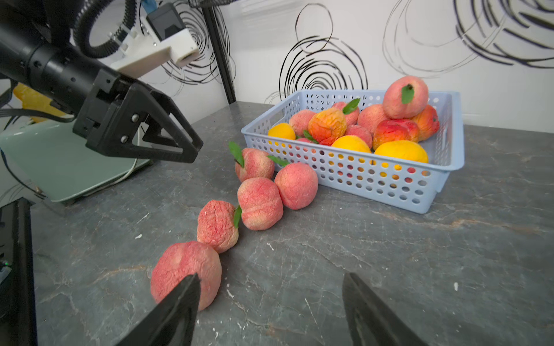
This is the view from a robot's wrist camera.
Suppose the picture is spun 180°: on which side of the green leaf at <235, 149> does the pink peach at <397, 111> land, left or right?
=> Left.
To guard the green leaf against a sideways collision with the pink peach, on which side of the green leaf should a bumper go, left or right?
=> Right.
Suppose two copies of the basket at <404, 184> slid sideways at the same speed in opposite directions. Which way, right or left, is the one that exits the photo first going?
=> Right.
